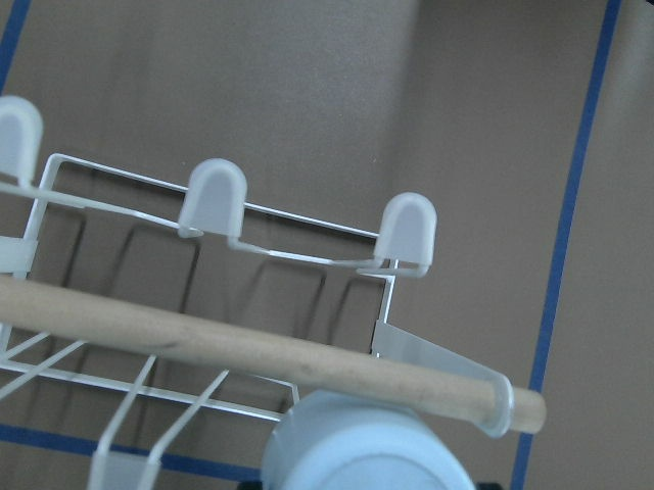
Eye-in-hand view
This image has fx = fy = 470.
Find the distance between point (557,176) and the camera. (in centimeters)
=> Roughly 35 centimeters.
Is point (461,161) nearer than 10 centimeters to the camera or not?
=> nope
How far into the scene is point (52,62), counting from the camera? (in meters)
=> Depth: 0.30 meters.
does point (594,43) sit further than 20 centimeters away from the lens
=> yep
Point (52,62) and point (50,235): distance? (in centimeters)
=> I get 11 centimeters.
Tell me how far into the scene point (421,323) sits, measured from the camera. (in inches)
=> 13 inches or so.
